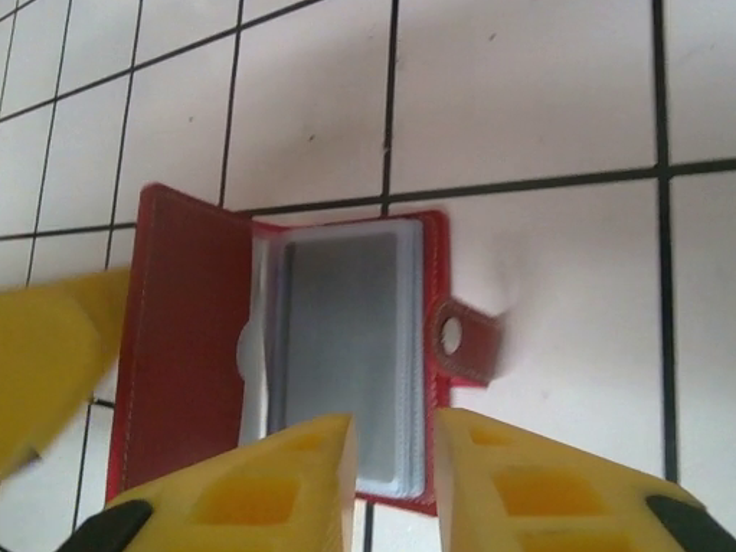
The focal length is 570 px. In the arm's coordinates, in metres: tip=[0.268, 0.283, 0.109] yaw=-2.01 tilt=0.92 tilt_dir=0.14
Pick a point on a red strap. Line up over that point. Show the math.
Red strap: at (467, 339)
Going straight down, the gripper lands at: (583, 413)
Gap right in the picture ≈ -0.026 m
Gap up in the picture ≈ 0.023 m
Picture right, in the arm's axes = (cos(yaw), sin(yaw)) = (cos(-2.01), sin(-2.01)) = (-0.425, -0.905)
Picture up, in the arm's axes = (-sin(yaw), cos(yaw)) = (0.905, -0.425)
Move = gap right × picture right + gap up × picture up = -0.026 × (-0.425, -0.905) + 0.023 × (0.905, -0.425) = (0.032, 0.014) m
Goal = tip + move = (0.268, 0.283) + (0.032, 0.014) = (0.300, 0.297) m
Distance to move = √(0.032² + 0.014²) = 0.035 m
Already lined up (within 0.02 m)? 0.035 ≥ 0.02, so no
